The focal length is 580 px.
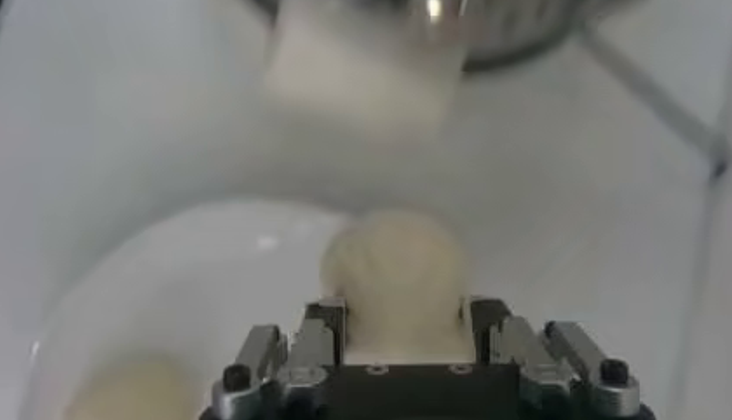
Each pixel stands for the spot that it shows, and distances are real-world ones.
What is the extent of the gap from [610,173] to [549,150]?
0.059 metres

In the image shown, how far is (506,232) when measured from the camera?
47.2cm

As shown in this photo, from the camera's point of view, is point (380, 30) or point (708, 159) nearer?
point (380, 30)

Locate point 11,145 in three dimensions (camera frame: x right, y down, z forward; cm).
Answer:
(-25.0, -4.6, 41.0)

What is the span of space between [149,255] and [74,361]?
0.286 feet

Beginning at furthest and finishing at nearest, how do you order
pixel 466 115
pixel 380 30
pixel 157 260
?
pixel 466 115 > pixel 157 260 > pixel 380 30

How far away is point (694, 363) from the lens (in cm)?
49.8

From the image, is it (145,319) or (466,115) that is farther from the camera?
(466,115)

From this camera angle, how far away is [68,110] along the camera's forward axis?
1.364ft

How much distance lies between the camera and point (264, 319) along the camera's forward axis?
435 millimetres

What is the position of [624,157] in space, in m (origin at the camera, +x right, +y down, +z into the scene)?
(0.224, -0.045, 0.491)

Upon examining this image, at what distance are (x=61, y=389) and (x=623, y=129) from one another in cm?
47.9

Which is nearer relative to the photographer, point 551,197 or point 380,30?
point 380,30

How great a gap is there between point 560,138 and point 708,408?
26.7 centimetres

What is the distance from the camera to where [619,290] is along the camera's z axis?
19.25 inches

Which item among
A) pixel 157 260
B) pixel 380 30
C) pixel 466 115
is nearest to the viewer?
pixel 380 30

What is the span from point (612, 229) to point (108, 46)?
42.7cm

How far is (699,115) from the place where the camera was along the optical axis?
1.652 feet

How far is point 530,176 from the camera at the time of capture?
1.562 ft

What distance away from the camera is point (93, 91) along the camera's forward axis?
419 mm

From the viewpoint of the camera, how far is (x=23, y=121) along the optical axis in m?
0.411

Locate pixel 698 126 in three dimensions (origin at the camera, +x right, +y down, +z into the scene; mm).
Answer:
(297, -75, 503)

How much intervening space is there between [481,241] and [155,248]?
0.812 ft
